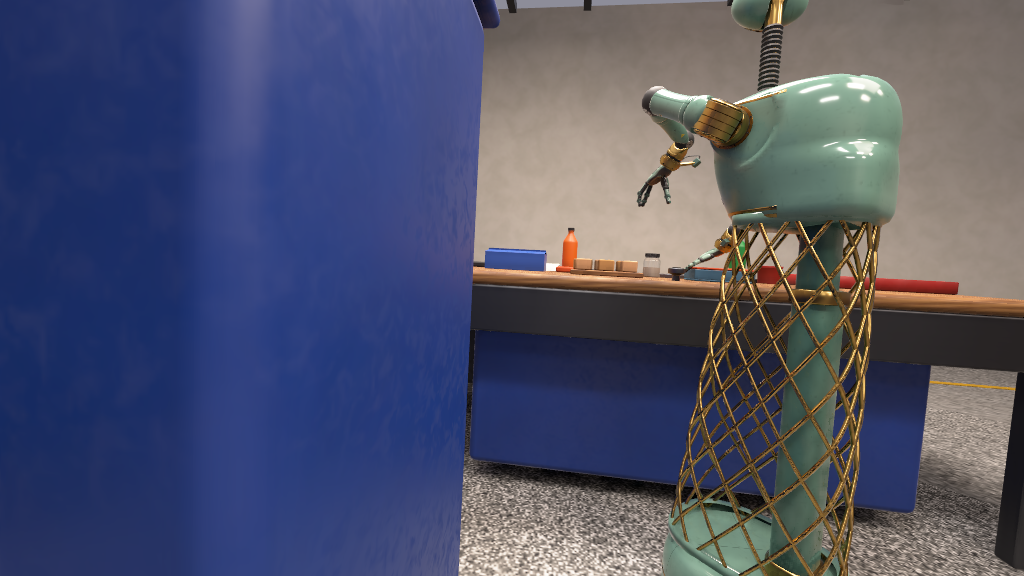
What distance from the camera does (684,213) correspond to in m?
5.554

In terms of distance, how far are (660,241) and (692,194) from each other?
739 millimetres

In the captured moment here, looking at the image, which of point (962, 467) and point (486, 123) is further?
point (486, 123)

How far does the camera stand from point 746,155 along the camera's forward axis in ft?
3.065

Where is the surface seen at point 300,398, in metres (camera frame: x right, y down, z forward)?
(-0.157, 0.082, 0.307)

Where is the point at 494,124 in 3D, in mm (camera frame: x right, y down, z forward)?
(-248, -2316, 5862)

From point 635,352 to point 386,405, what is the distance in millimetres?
1237

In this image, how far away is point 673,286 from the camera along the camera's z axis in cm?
138.9

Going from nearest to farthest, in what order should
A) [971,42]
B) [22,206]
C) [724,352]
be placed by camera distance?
[22,206] → [724,352] → [971,42]

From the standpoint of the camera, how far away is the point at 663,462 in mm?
1541

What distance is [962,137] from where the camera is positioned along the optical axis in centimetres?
504.4

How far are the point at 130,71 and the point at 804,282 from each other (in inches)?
43.11

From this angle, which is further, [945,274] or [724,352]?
[945,274]

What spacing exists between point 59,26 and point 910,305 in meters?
1.850

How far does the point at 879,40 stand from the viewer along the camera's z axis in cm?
511.9

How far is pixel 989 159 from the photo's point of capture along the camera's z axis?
5.015m

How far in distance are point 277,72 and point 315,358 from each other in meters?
0.202

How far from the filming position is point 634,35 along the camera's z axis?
5529 millimetres

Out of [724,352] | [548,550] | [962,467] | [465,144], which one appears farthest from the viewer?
[962,467]

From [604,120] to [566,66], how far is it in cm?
91.4

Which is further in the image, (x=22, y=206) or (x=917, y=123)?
(x=917, y=123)

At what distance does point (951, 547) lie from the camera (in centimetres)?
140.4

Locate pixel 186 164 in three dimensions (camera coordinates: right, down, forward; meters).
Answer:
(-0.192, -0.073, 0.244)
